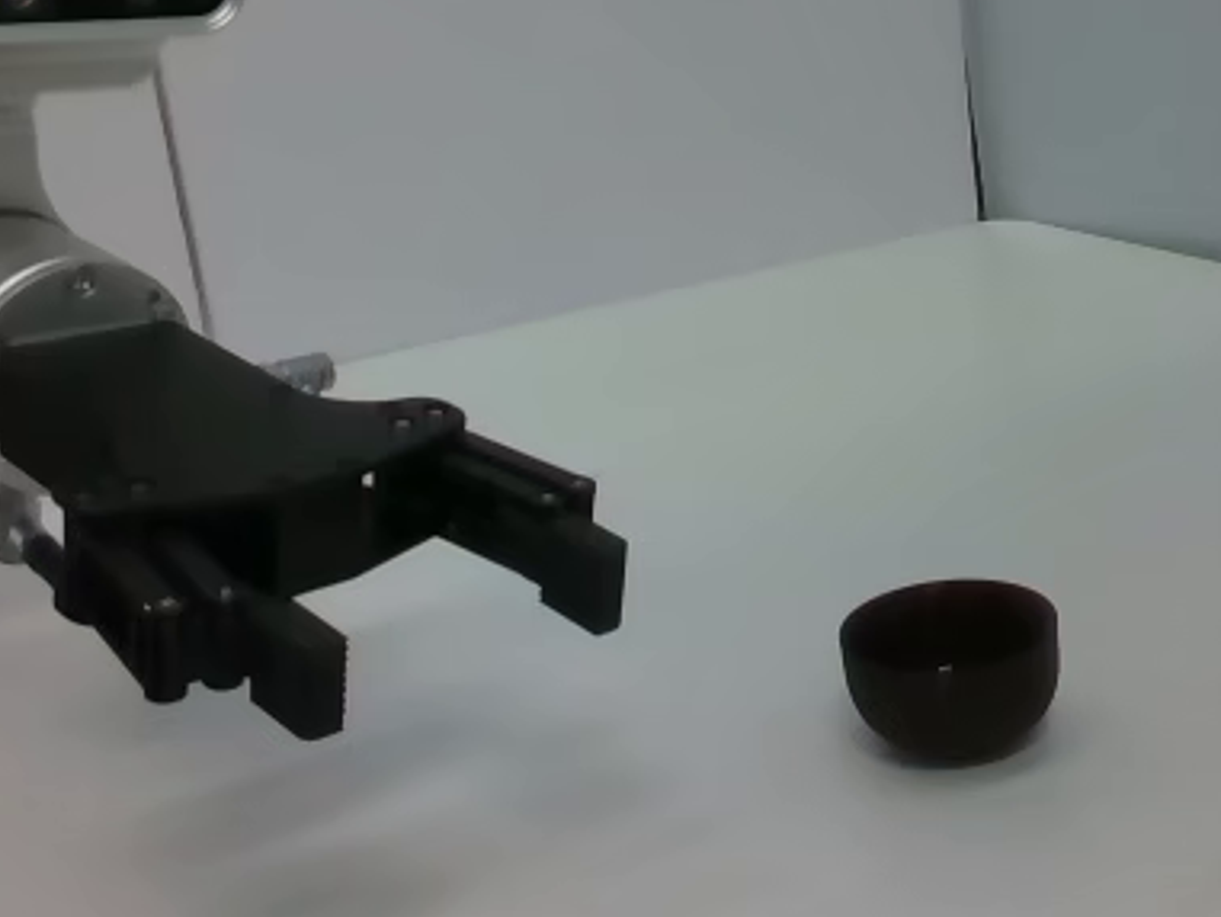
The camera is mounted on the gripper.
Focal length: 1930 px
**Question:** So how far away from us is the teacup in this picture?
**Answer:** It's 18.6 inches away.

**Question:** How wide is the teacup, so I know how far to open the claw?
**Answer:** Something like 1.9 inches.

